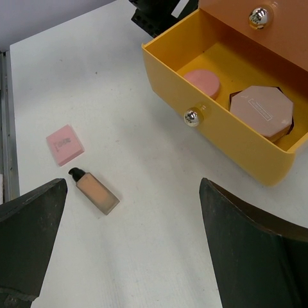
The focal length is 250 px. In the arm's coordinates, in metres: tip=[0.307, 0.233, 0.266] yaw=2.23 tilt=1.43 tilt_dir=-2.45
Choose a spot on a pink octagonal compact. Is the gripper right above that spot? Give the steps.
Pink octagonal compact: at (262, 110)
Where the gripper would land: (170, 257)
Gap right in the image: about 0.118 m
Gap up in the image: about 0.120 m
Image right, in the arm's axes = (cos(yaw), sin(yaw)) = (cos(2.23), sin(2.23)) = (-0.612, 0.790)
Image up, in the arm's axes = (-sin(yaw), cos(yaw)) = (-0.790, -0.612)
Move = gap right * image right + gap up * image up = 0.118 * (-0.612, 0.790) + 0.120 * (-0.790, -0.612) = (-0.167, 0.020) m
Target = tip + move = (0.307, 0.233) + (-0.167, 0.020) = (0.140, 0.253) m
Distance to move = sqrt((-0.167)^2 + 0.020^2) = 0.168 m
Lined up (within 0.02 m)? 0.168 >= 0.02, so no
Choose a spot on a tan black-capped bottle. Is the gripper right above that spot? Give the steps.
Tan black-capped bottle: at (95, 192)
Where the gripper would land: (170, 257)
Gap right in the image: about -0.112 m
Gap up in the image: about 0.093 m
Image right, in the arm's axes = (cos(yaw), sin(yaw)) = (cos(2.23), sin(2.23)) = (-0.612, 0.790)
Image up, in the arm's axes = (-sin(yaw), cos(yaw)) = (-0.790, -0.612)
Move = gap right * image right + gap up * image up = -0.112 * (-0.612, 0.790) + 0.093 * (-0.790, -0.612) = (-0.005, -0.145) m
Target = tip + move = (0.307, 0.233) + (-0.005, -0.145) = (0.302, 0.088) m
Distance to move = sqrt((-0.005)^2 + (-0.145)^2) = 0.145 m
Lined up (within 0.02 m)? 0.145 >= 0.02, so no
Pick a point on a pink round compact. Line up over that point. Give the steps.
Pink round compact: at (202, 82)
Where the gripper would land: (170, 257)
Gap right in the image: about 0.065 m
Gap up in the image: about 0.201 m
Image right, in the arm's axes = (cos(yaw), sin(yaw)) = (cos(2.23), sin(2.23)) = (-0.612, 0.790)
Image up, in the arm's axes = (-sin(yaw), cos(yaw)) = (-0.790, -0.612)
Move = gap right * image right + gap up * image up = 0.065 * (-0.612, 0.790) + 0.201 * (-0.790, -0.612) = (-0.199, -0.072) m
Target = tip + move = (0.307, 0.233) + (-0.199, -0.072) = (0.108, 0.161) m
Distance to move = sqrt((-0.199)^2 + (-0.072)^2) = 0.212 m
Lined up before moving (within 0.02 m)? 0.212 >= 0.02, so no
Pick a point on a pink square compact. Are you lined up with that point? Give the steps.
Pink square compact: at (65, 144)
Where the gripper would land: (170, 257)
Gap right in the image: about -0.192 m
Gap up in the image: about 0.207 m
Image right, in the arm's axes = (cos(yaw), sin(yaw)) = (cos(2.23), sin(2.23)) = (-0.612, 0.790)
Image up, in the arm's axes = (-sin(yaw), cos(yaw)) = (-0.790, -0.612)
Move = gap right * image right + gap up * image up = -0.192 * (-0.612, 0.790) + 0.207 * (-0.790, -0.612) = (-0.046, -0.278) m
Target = tip + move = (0.307, 0.233) + (-0.046, -0.278) = (0.261, -0.045) m
Distance to move = sqrt((-0.046)^2 + (-0.278)^2) = 0.282 m
Lined up (within 0.02 m)? 0.282 >= 0.02, so no
